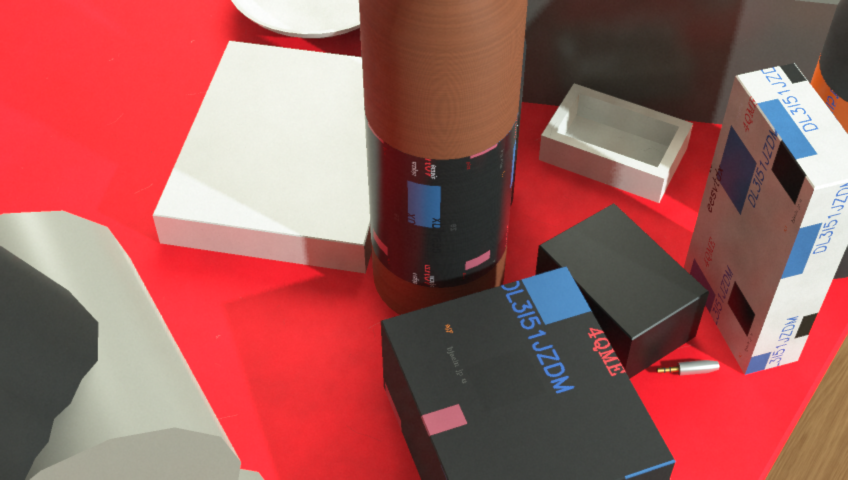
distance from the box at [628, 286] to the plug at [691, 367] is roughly 6.6 centimetres
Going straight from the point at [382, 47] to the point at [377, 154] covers 8.5 centimetres.
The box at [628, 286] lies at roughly 72.9 centimetres from the camera.
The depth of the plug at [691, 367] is 74.0 centimetres.
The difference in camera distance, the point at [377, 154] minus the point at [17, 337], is 37.6 centimetres.
